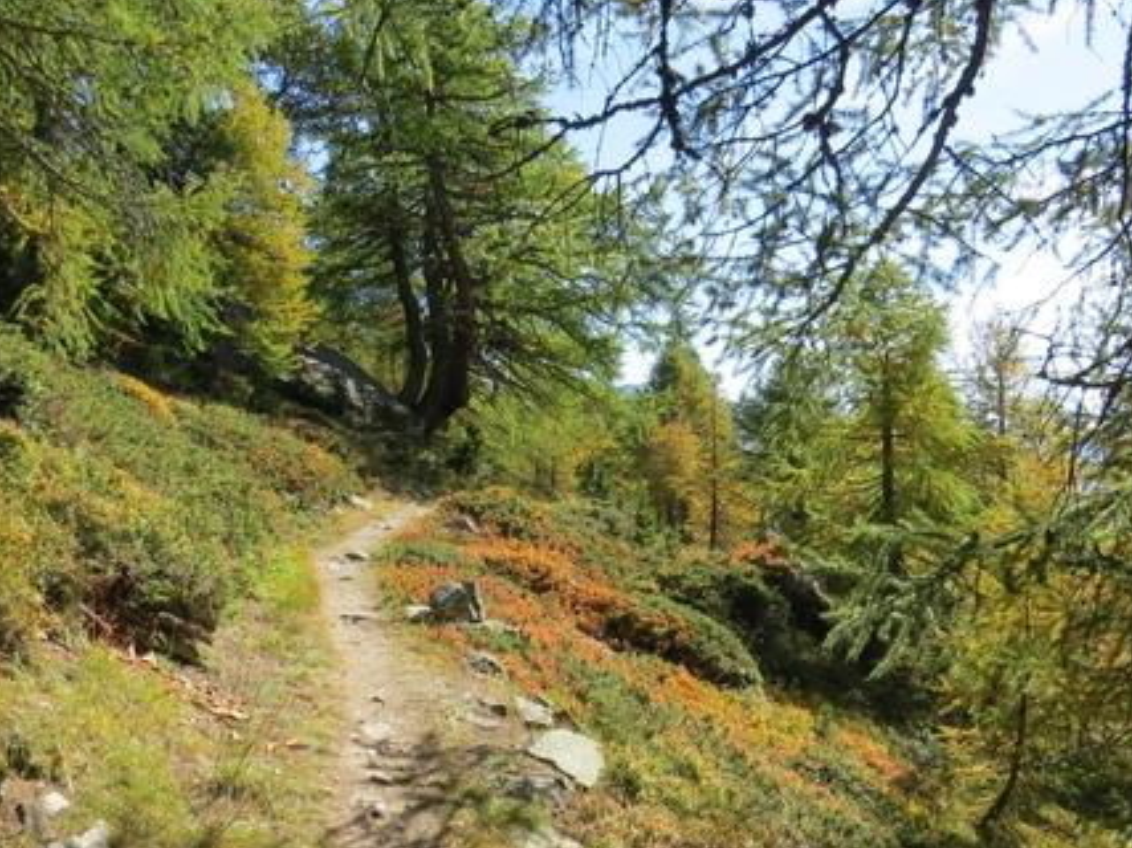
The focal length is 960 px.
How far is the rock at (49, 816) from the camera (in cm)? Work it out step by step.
Opposite edges: (58, 788), (30, 833)
Actual size ≈ 28.6 cm
Size in the image = √((58 - 30)² + (833 - 788)²) = 53 px
Distance from the camera = focal length × actual size / size in the image = 960 × 28.6 / 53 = 518.0 cm
